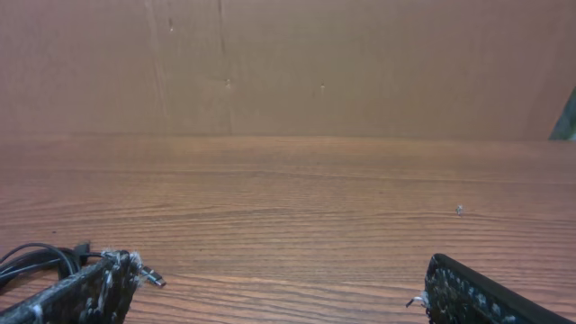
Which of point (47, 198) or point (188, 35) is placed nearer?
point (47, 198)

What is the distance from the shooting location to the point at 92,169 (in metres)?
0.53

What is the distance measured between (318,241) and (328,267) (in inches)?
1.59

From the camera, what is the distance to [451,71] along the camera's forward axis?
0.54 meters

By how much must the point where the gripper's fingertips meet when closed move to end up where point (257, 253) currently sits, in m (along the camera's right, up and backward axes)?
(-0.032, -0.073, -0.244)

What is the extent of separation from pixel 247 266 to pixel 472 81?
52.7 cm

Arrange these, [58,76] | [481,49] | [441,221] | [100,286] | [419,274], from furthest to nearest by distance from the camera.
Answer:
[58,76]
[481,49]
[441,221]
[419,274]
[100,286]

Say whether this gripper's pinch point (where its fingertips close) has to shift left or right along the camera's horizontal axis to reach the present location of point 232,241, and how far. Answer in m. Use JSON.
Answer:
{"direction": "left", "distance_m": 0.064}

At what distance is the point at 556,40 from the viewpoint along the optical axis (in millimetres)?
505

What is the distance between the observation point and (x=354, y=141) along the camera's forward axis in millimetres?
600

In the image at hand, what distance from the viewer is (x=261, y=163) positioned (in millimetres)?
528

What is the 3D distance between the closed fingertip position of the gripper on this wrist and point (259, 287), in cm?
22.6

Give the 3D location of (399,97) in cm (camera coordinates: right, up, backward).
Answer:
(22.4, 12.4, -57.4)

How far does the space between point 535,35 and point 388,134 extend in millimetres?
294

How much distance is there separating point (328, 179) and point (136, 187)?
0.31 m

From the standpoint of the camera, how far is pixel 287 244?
1.146ft

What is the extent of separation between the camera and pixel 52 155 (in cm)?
58.4

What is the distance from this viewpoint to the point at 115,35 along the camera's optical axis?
560mm

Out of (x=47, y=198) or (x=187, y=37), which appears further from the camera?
(x=187, y=37)

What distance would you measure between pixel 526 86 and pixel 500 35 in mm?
116

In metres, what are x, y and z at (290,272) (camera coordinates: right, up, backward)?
(0.005, -0.120, -0.313)

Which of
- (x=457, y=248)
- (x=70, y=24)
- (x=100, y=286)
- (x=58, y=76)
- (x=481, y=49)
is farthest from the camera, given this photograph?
(x=58, y=76)

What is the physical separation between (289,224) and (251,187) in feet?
0.35

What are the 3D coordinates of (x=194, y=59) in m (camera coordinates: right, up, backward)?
(-0.177, 0.198, -0.570)

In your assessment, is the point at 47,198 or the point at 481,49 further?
the point at 481,49

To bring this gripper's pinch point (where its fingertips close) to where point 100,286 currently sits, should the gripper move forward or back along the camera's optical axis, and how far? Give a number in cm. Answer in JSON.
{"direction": "back", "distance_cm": 1.7}

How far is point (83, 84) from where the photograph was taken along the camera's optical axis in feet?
2.00
